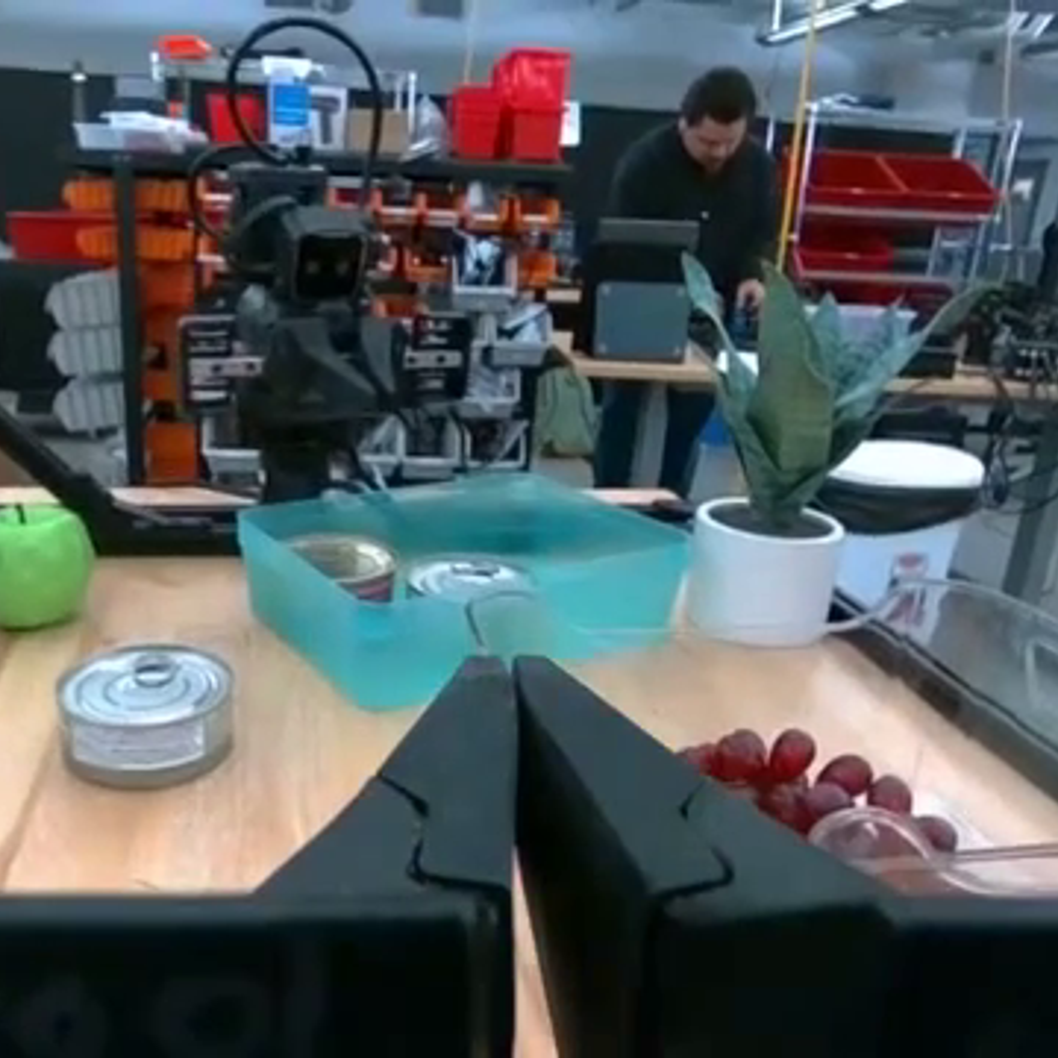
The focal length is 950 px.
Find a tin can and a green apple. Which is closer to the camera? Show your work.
Tin can: at (148, 715), depth ≈ 44.3 cm
Green apple: at (24, 542), depth ≈ 57.6 cm
Depths: 44.3 < 57.6
Closer: tin can
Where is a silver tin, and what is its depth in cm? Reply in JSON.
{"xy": [454, 571], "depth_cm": 63.4}
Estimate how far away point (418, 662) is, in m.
0.52
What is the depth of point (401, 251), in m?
2.25
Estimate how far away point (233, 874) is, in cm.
38.9
